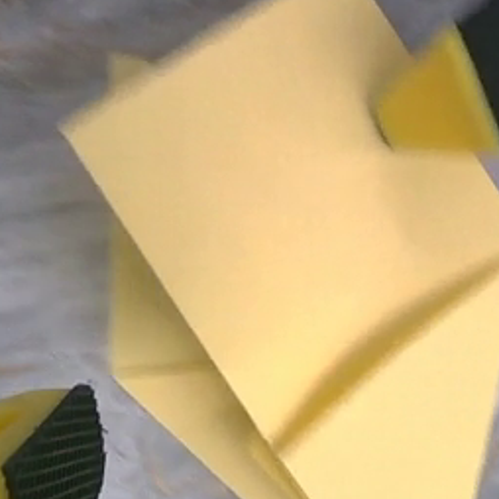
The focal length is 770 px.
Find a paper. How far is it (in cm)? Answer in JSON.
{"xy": [319, 281], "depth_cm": 20.6}
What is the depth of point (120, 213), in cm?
18.5
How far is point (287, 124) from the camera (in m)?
0.206
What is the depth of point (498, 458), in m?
0.267
